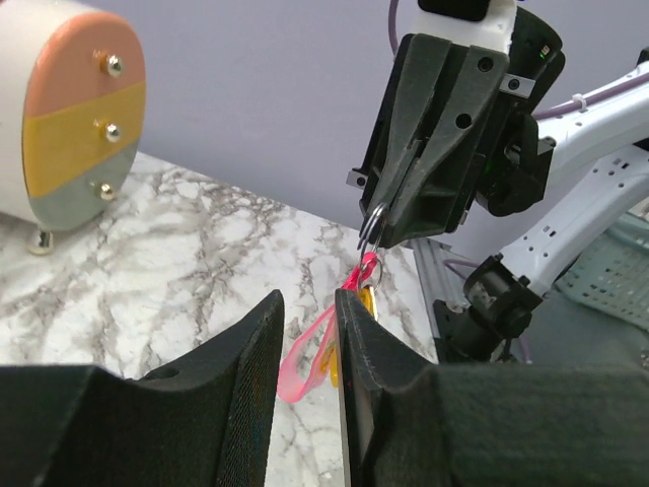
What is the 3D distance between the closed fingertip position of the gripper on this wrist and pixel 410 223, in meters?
0.081

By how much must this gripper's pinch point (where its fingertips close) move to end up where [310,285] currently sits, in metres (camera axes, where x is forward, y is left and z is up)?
(0.437, 0.018, -0.035)

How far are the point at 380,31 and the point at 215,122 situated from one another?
32.8cm

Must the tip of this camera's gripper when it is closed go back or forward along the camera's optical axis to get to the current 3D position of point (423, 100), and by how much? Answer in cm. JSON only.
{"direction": "forward", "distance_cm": 5.8}

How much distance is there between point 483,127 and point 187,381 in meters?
0.205

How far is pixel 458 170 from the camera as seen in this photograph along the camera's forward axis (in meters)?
0.225

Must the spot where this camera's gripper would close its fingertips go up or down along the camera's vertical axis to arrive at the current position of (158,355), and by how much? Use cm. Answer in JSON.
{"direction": "down", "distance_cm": 8.9}

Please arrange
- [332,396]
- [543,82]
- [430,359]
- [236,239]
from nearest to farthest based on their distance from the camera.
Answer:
1. [543,82]
2. [332,396]
3. [430,359]
4. [236,239]

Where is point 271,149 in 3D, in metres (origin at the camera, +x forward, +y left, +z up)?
(0.752, 0.108, 0.187)

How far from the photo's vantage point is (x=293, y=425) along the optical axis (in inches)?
15.39

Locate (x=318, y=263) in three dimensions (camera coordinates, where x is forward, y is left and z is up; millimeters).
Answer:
(640, 15, -23)

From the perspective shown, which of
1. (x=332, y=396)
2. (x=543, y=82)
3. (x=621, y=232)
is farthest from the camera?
(x=621, y=232)

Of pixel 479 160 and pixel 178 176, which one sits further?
pixel 178 176

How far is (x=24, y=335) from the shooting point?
0.365 metres

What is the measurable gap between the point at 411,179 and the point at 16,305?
0.408m

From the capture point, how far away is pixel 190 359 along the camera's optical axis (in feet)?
0.272

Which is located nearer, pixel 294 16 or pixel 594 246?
pixel 294 16

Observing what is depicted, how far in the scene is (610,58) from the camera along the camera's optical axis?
643mm

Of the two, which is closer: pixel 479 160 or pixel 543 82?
pixel 479 160

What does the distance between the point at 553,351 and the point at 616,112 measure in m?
0.451

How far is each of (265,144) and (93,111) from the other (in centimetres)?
35.6

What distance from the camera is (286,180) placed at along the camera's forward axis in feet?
2.568

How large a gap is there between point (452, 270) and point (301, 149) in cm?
37.5

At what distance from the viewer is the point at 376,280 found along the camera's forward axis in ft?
2.160

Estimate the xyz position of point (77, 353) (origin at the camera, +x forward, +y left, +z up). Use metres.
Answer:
(0.369, 0.235, -0.098)

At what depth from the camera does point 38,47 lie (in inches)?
13.06

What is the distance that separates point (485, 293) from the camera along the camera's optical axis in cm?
51.6
